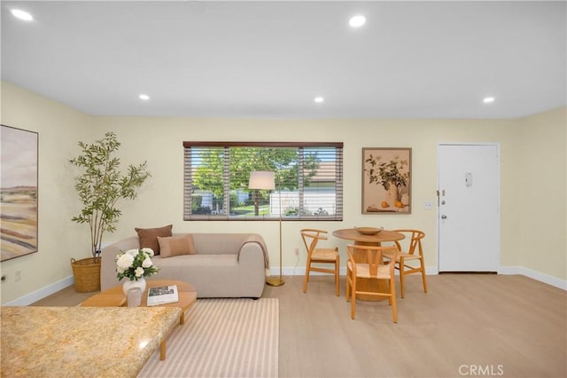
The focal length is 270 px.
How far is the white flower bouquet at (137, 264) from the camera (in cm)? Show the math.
Opposite edges: (115, 269), (158, 269)
True size ≈ 38.8 cm
Size in the image = 158 - 115 = 43 px
Distance from the camera = focal length * true size / size in the image = 270 * 38.8 / 43 = 243.6 cm
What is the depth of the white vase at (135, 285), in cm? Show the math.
Opposite edges: (122, 286), (146, 286)
True size ≈ 21.3 cm
Size in the image = 146 - 122 = 24 px
Distance from the camera = focal length * true size / size in the image = 270 * 21.3 / 24 = 239.6 cm
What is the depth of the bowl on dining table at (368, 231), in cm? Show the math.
Opposite edges: (354, 229), (383, 229)
True size ≈ 36.3 cm
Size in the image = 383 - 354 = 29 px
Distance from the camera = focal length * true size / size in the image = 270 * 36.3 / 29 = 338.0 cm
